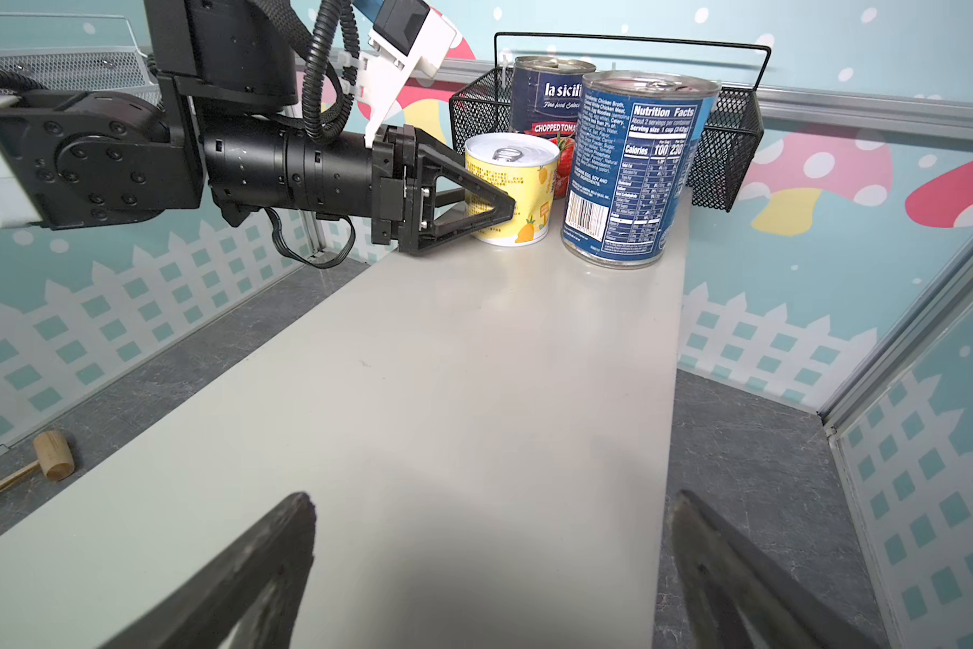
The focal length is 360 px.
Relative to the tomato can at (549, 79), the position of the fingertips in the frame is lower.
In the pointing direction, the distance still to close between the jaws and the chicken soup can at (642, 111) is 179 mm.
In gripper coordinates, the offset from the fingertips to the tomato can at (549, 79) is 53 mm right, 112 mm up and 296 mm forward.
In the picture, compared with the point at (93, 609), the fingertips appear higher.
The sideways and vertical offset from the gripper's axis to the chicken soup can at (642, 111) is 92 mm right and 89 mm up.
